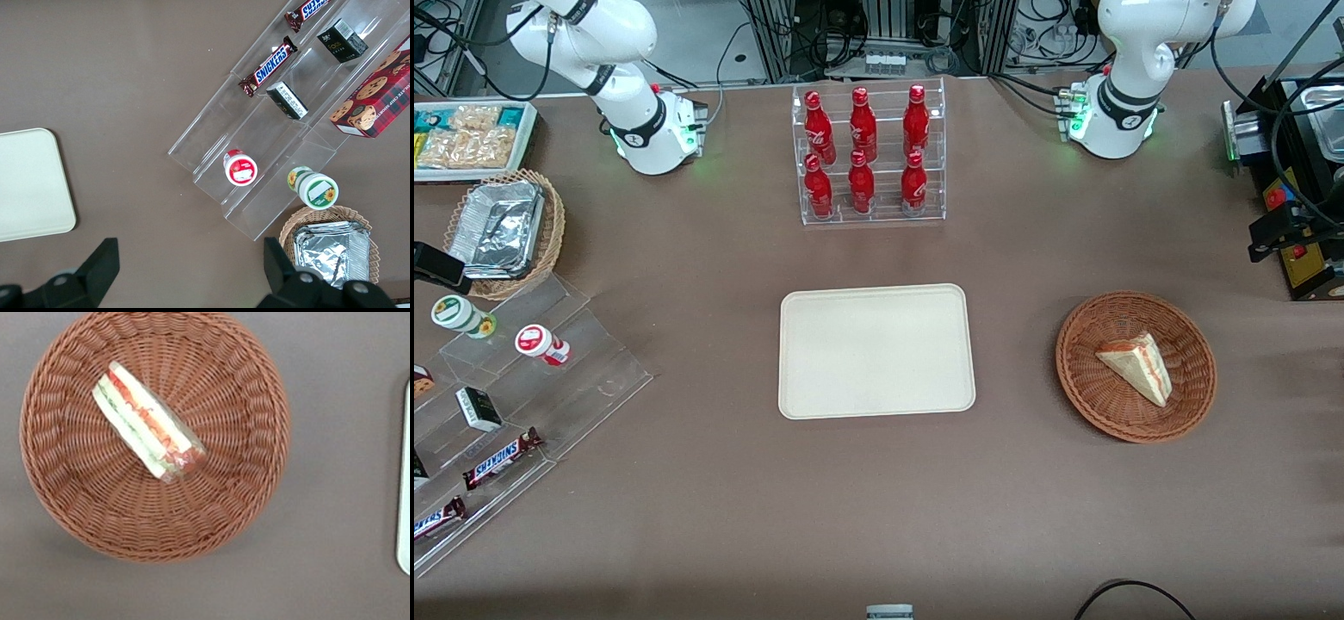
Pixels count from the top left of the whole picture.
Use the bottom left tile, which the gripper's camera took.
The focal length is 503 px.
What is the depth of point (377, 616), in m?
0.645
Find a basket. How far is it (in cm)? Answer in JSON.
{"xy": [63, 467], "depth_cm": 59.2}
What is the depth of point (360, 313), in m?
0.571
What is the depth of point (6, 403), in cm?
59.5
